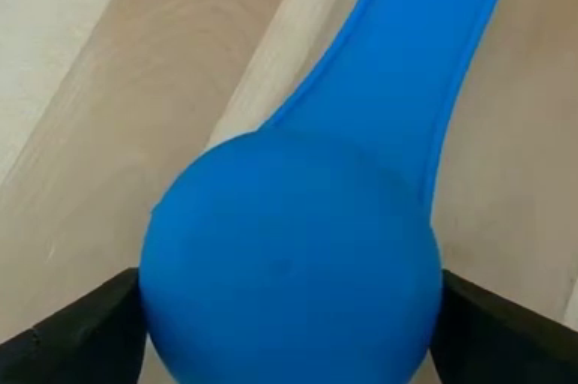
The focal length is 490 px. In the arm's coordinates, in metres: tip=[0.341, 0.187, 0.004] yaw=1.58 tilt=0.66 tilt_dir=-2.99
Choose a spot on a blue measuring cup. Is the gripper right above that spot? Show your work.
Blue measuring cup: pixel (296, 288)
Where the gripper would land: (283, 288)
Error right in the image ≈ 0.003 m
Error up in the image ≈ -0.004 m
Image right, in the arm's axes = (cos(yaw), sin(yaw)) = (cos(1.58), sin(1.58)) = (-0.009, 1.000)
Image up, in the arm's axes = (-sin(yaw), cos(yaw)) = (-1.000, -0.009)
Move = error right × image right + error up × image up = 0.003 × (-0.009, 1.000) + (-0.004) × (-1.000, -0.009) = (0.004, 0.003) m
Target = tip + move = (0.341, 0.187) + (0.004, 0.003) = (0.345, 0.190) m
Length of the move = √(0.004² + 0.003²) = 0.005 m
Lined up (within 0.02 m)? 0.005 < 0.02, so yes
